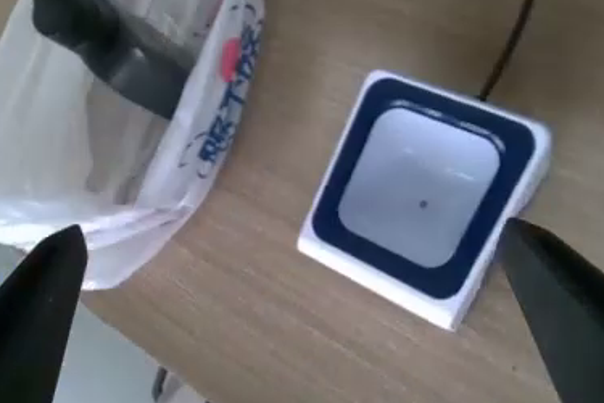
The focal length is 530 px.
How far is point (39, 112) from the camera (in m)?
0.42
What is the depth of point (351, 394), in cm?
33.2
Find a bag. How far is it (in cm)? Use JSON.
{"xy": [71, 158], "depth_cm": 42.5}
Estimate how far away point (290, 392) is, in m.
0.35
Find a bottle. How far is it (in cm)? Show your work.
Pixel: (131, 57)
Edge pixels: (86, 64), (124, 12)
Size in pixels = sqrt((124 - 86)^2 + (64 - 12)^2) = 64 px
True size: about 4.2 cm
Distance from the camera = focal length * true size / size in pixels = 530 * 4.2 / 64 = 34.8 cm
